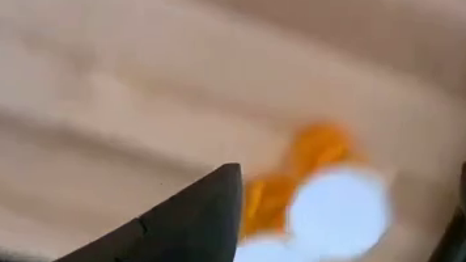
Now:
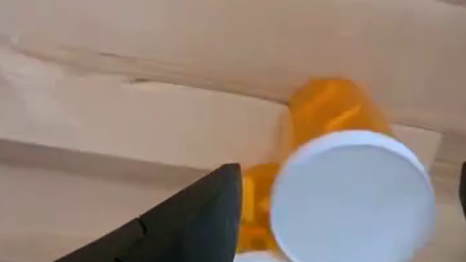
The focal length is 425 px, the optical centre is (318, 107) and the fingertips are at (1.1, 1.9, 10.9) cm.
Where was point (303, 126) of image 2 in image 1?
[301, 154]
